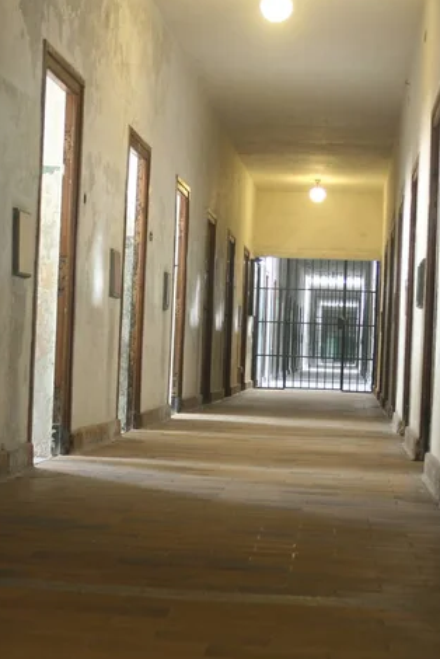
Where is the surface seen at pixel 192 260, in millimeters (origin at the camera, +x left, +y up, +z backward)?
(316, 801, -12973)

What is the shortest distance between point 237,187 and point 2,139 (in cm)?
1183

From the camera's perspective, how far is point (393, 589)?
3580 millimetres

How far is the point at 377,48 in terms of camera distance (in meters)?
11.2

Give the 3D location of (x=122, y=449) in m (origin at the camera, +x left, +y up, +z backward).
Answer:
(0.69, -0.85, -7.95)

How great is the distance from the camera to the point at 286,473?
669 cm

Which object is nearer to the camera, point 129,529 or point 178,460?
point 129,529

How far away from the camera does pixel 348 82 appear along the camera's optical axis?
41.4 feet

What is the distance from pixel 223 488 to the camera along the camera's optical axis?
5875mm

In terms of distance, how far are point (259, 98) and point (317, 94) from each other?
0.79m

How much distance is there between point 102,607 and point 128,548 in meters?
0.92

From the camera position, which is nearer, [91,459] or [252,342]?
[91,459]

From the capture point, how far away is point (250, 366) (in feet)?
69.5

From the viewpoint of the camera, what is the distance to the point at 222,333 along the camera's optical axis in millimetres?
16223

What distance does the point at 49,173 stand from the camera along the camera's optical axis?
7614mm

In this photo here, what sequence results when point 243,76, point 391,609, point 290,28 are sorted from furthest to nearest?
1. point 243,76
2. point 290,28
3. point 391,609

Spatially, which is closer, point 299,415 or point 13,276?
point 13,276

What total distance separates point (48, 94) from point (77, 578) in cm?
510

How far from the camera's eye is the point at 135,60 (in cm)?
928

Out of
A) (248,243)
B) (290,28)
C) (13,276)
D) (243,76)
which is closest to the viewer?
(13,276)

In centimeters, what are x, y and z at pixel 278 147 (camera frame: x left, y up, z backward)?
(-87, 271, -1679)

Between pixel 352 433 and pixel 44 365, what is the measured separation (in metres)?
3.66

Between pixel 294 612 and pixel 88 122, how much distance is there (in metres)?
5.14
